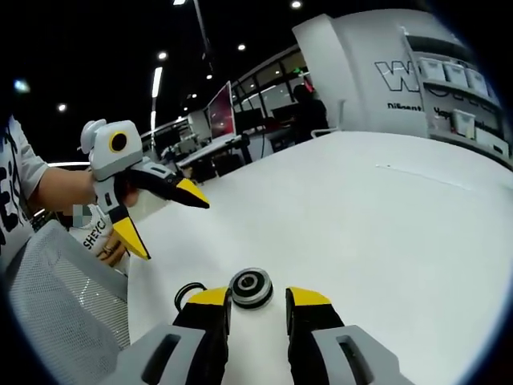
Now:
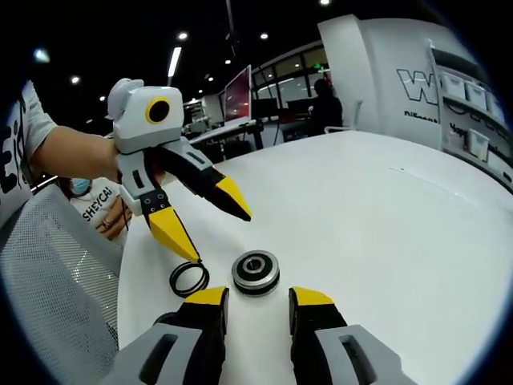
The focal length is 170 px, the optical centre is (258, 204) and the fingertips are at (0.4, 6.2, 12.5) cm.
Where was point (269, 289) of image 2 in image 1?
[263, 303]
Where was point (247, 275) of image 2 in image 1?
[242, 292]
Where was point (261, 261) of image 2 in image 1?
[254, 277]
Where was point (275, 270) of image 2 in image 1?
[267, 285]
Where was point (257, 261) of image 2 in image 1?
[250, 278]
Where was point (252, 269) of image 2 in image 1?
[246, 285]
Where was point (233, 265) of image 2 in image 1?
[230, 284]
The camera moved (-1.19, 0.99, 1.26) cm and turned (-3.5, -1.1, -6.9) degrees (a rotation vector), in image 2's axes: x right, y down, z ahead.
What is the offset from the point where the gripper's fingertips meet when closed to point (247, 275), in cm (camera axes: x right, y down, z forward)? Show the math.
In image 1: (242, 292)
Lens distortion: too large to triangulate
Depth ≈ 13.3 cm
Right of the camera ≈ -0.9 cm
Down from the camera ≈ 5.9 cm
From the fingertips = (right, down, depth) − fingertips = (-0.9, 5.9, 13.3) − (0.4, 6.2, 12.5) = (-1.3, -0.3, 0.8) cm
Between the fingers? maybe
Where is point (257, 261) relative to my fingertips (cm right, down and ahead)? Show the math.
In image 1: (250, 278)
Lens distortion: too large to triangulate
Depth ≈ 14.4 cm
Right of the camera ≈ -0.1 cm
Down from the camera ≈ 5.0 cm
From the fingertips = (right, down, depth) − fingertips = (-0.1, 5.0, 14.4) − (0.4, 6.2, 12.5) = (-0.5, -1.2, 1.9) cm
Between the fingers? no
